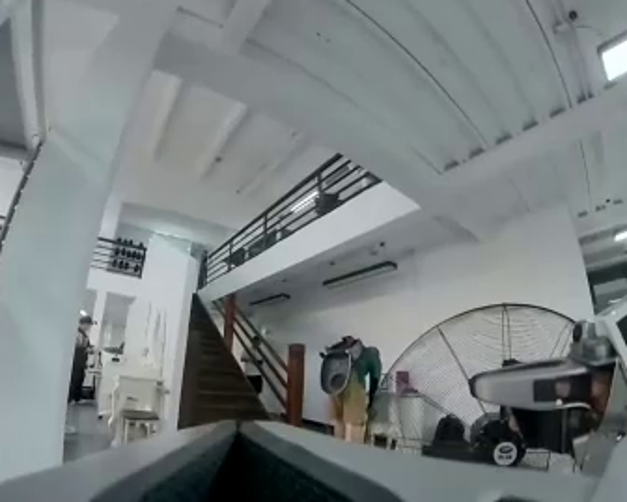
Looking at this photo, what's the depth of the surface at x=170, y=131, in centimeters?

527.5 cm

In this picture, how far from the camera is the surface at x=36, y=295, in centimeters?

42.5 cm

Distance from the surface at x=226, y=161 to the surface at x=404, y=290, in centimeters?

479.9 cm

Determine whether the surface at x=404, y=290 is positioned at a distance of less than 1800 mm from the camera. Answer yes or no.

No

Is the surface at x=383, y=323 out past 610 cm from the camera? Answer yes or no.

No

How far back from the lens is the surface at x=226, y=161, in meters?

6.256 m

